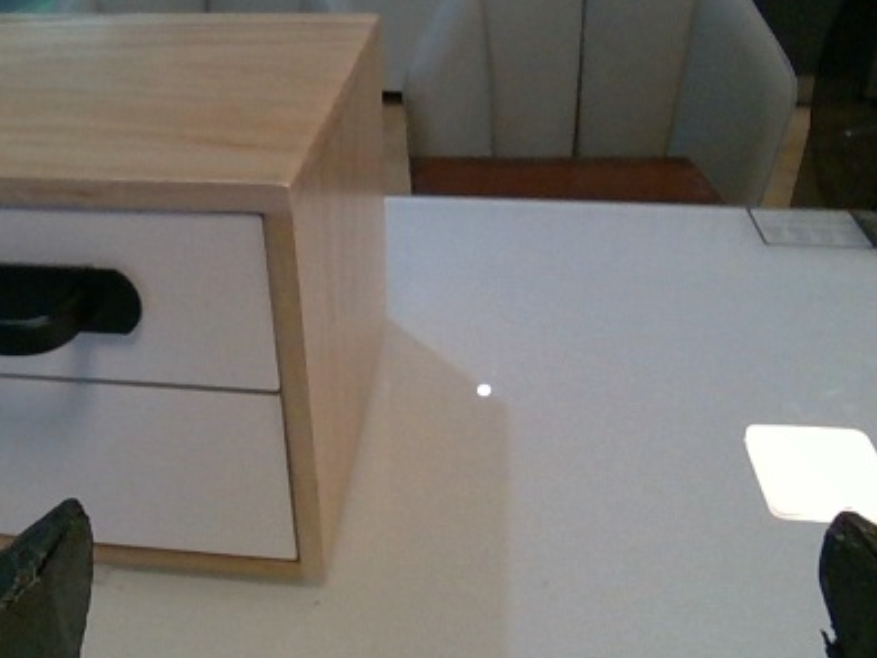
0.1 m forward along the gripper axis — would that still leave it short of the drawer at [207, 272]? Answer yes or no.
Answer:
Yes
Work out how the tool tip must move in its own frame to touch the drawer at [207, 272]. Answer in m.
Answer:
left by 0.076, down by 0.078, forward by 0.232
